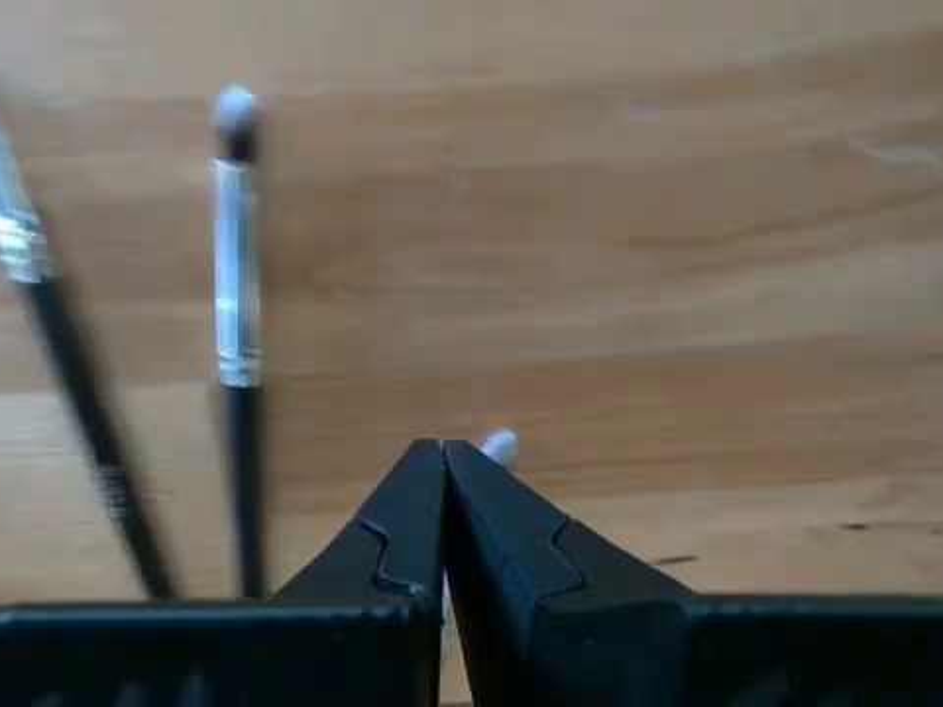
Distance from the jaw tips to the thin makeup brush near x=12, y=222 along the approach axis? 20 millimetres
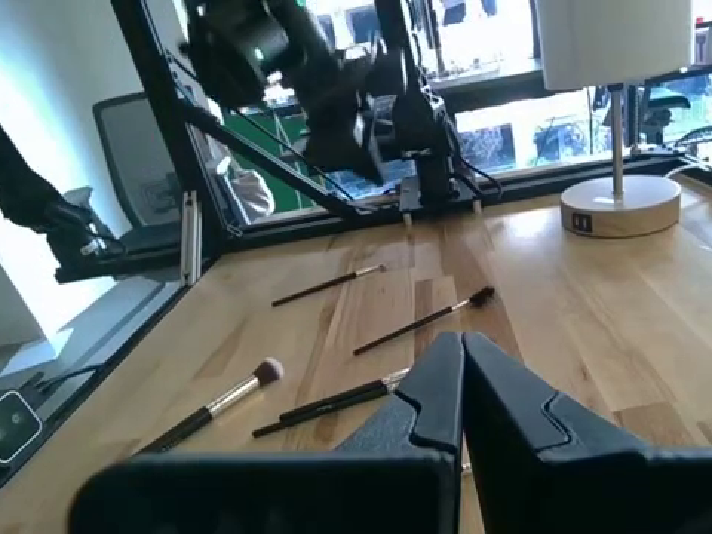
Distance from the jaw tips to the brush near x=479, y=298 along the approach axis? 344 millimetres
